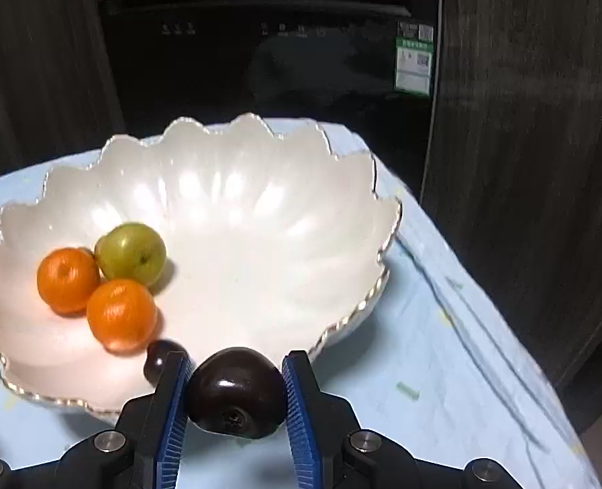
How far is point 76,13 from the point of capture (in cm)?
59.3

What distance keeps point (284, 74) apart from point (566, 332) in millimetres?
538

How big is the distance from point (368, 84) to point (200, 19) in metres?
0.267

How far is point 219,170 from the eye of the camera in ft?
1.137

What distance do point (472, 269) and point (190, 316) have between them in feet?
1.374

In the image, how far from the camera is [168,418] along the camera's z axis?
0.084 meters

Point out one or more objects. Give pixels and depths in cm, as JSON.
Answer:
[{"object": "dark round fruit", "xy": [237, 392], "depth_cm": 10.1}]

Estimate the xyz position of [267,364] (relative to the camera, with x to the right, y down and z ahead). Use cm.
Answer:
(-0.9, 3.4, 11.1)

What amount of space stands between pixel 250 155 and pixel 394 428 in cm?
24.1

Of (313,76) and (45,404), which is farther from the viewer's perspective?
(313,76)

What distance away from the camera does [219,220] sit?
0.334 metres

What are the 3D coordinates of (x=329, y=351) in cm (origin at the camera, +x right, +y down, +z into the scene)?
(1.8, 6.3, 23.9)

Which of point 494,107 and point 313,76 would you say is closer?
point 494,107

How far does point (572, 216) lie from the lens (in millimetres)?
411

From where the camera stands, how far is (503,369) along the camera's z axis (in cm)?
21.5

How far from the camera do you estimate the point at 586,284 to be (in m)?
0.441

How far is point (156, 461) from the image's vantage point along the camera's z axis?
0.069 metres

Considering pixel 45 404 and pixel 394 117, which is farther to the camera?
pixel 394 117
